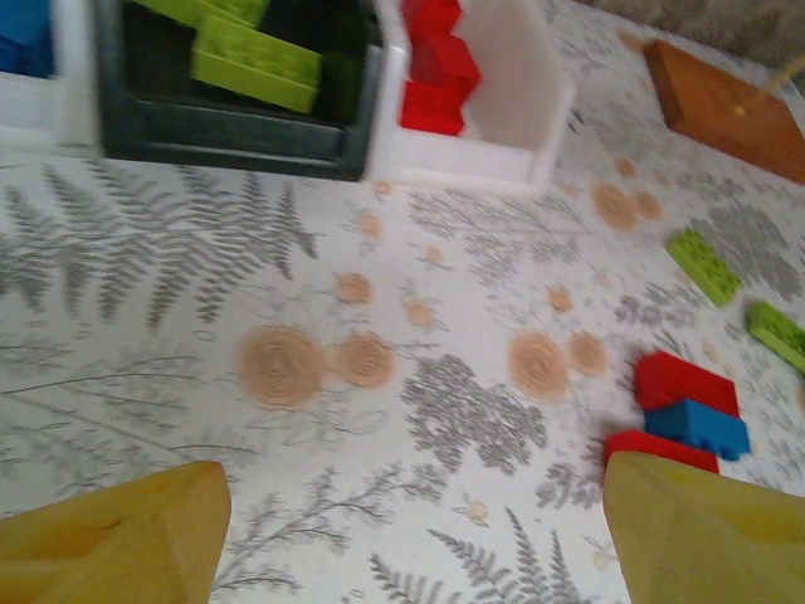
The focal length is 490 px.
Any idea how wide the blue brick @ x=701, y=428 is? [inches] 1.0
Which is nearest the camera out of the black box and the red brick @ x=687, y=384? black box
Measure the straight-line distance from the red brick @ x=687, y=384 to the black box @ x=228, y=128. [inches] 11.5
